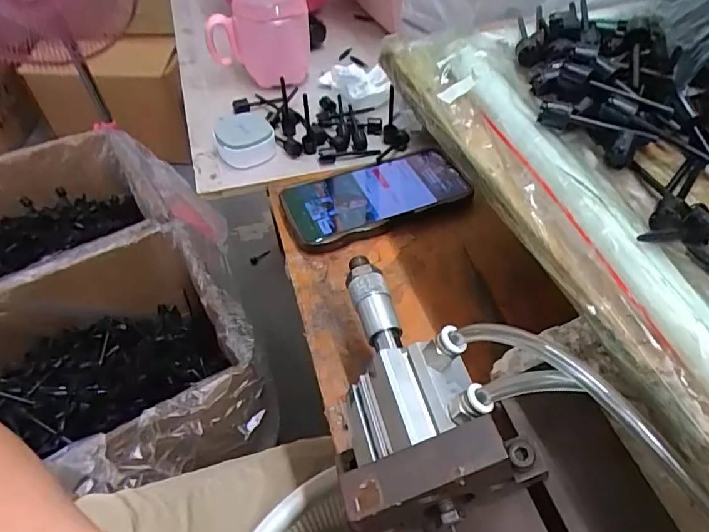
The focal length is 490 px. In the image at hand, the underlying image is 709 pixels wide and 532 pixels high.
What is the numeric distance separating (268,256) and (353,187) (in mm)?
927

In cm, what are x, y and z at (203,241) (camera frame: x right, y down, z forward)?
(-25.8, -4.2, 87.0)

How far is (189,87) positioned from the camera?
597 millimetres

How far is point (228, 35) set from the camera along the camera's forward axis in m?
0.559

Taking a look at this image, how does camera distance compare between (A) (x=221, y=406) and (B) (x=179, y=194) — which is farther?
(B) (x=179, y=194)

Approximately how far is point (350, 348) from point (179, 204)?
0.809 m

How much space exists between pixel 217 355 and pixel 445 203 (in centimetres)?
59.9

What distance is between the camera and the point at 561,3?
1.264ft

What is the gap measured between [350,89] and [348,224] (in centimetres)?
18.1

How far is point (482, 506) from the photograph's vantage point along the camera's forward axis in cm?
25.0

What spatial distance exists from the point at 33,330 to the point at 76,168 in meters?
0.360

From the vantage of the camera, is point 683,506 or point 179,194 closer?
point 683,506

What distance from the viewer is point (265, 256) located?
1.336 m

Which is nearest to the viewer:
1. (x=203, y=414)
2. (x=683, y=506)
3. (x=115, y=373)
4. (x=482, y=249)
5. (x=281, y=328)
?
(x=683, y=506)

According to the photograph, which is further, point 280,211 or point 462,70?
point 280,211

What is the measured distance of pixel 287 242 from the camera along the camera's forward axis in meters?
0.427

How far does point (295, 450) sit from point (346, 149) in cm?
34.1

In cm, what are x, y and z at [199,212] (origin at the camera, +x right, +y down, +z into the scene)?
(-32.0, -11.1, 104.8)

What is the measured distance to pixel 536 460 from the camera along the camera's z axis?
9.28 inches

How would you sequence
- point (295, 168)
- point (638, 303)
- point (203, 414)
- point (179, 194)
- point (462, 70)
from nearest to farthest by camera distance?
1. point (638, 303)
2. point (462, 70)
3. point (295, 168)
4. point (203, 414)
5. point (179, 194)

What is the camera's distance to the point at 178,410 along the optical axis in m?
0.608

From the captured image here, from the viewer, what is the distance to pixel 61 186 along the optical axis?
3.376 ft

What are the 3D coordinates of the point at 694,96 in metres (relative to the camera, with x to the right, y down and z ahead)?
(0.205, -0.103, 0.287)
